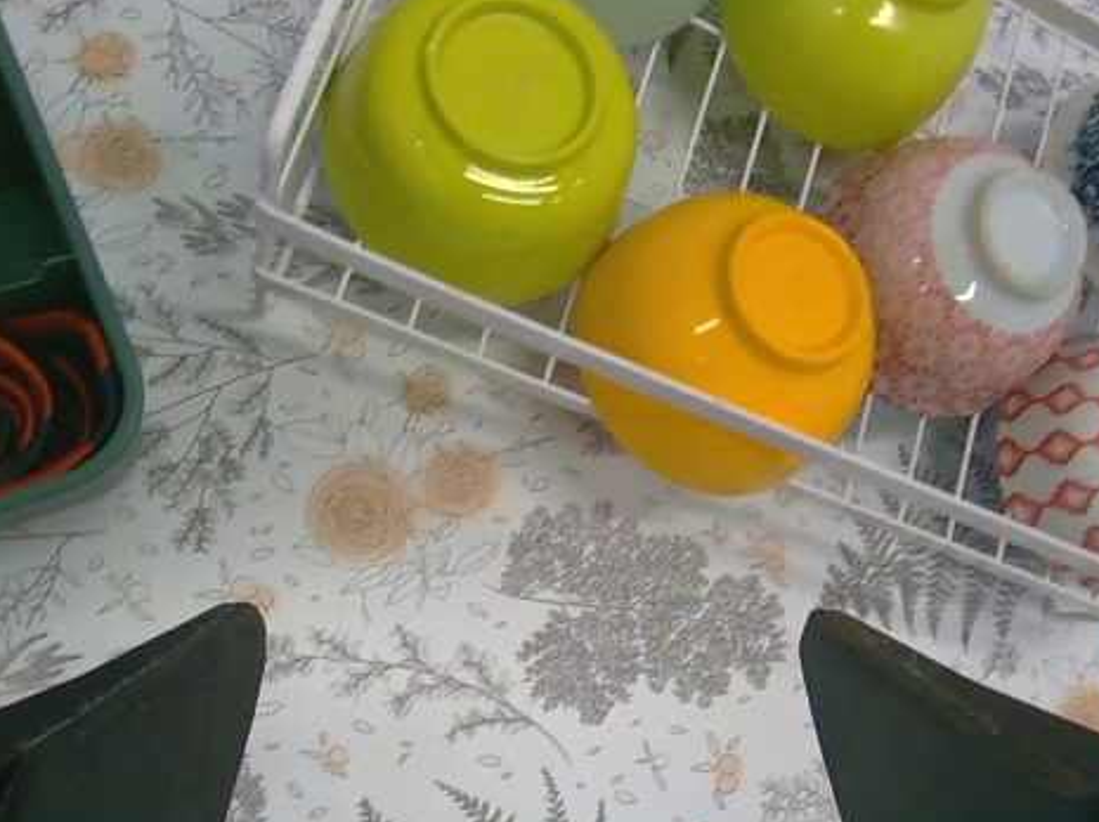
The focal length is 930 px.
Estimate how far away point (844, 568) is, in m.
0.418
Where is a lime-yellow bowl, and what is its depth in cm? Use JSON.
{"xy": [480, 112], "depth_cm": 28.7}
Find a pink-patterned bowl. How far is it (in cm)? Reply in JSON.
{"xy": [970, 242], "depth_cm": 33.2}
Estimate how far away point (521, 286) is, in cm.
32.0
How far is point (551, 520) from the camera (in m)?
0.381
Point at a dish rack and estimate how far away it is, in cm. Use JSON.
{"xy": [944, 466], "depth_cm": 44.0}
